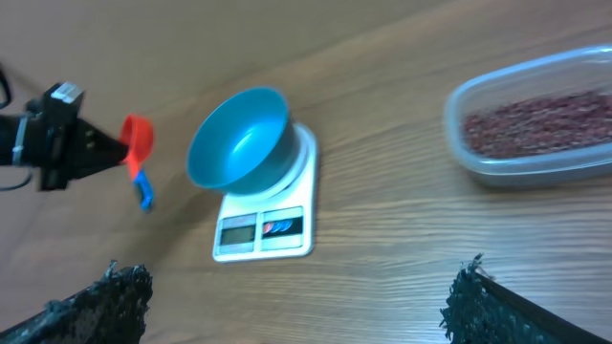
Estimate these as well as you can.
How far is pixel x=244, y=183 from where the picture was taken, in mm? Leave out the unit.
384

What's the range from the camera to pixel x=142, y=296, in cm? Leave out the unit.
9.0

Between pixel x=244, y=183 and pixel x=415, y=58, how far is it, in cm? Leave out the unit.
33.3

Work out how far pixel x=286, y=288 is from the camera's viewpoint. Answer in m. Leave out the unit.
0.380

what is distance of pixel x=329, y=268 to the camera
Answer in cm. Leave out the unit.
36.8

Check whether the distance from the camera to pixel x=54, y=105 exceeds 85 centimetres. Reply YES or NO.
NO

